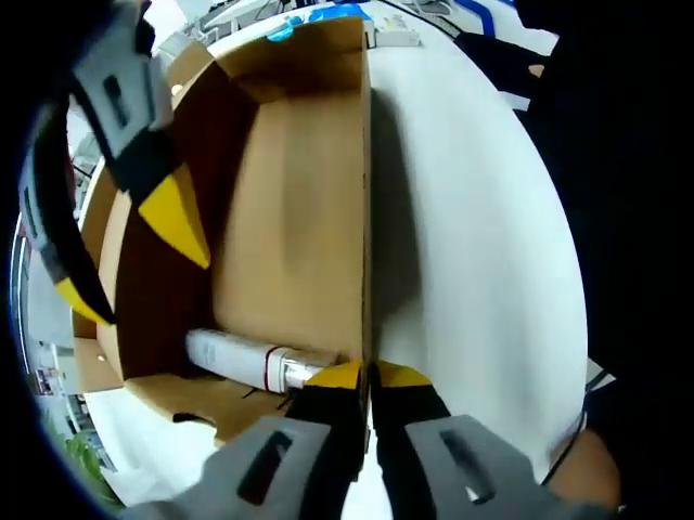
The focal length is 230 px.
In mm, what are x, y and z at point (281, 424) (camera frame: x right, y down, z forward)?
(-24, 49, 54)

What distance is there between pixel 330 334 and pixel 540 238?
0.189 m

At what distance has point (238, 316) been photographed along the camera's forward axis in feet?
0.534

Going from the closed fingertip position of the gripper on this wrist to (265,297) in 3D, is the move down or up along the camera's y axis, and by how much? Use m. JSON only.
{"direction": "up", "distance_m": 0.025}

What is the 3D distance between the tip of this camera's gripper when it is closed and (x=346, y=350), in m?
0.028

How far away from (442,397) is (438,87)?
0.991ft

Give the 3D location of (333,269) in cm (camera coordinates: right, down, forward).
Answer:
(-1.8, 0.4, 16.0)

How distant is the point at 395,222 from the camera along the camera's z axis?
0.165 meters

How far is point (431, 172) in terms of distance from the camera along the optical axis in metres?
0.170

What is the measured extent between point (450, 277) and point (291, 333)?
0.397 feet

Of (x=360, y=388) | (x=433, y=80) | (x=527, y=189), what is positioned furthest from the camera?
(x=433, y=80)

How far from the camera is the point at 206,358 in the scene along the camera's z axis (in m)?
0.125

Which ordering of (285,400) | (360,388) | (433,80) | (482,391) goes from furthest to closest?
(433,80) → (482,391) → (285,400) → (360,388)

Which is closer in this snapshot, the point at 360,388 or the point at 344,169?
the point at 360,388

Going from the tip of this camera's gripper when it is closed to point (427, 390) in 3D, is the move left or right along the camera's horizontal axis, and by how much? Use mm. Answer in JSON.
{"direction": "right", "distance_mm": 29}

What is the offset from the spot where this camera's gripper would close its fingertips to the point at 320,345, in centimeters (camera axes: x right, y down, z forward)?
(-2.4, 0.7, 2.8)

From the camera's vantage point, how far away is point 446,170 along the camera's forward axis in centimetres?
16.9

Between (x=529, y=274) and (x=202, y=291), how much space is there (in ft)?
0.905

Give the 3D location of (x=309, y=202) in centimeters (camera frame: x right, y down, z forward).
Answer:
(-3.8, -4.7, 17.0)

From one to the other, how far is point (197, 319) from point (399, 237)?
0.182m

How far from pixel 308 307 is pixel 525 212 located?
7.63 inches

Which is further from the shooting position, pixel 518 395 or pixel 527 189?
pixel 527 189

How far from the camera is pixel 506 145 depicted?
0.169 metres

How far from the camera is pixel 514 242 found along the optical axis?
0.501 feet

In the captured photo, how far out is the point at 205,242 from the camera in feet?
0.296

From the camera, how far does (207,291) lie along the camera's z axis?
169 mm

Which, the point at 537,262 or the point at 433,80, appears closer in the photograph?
the point at 537,262
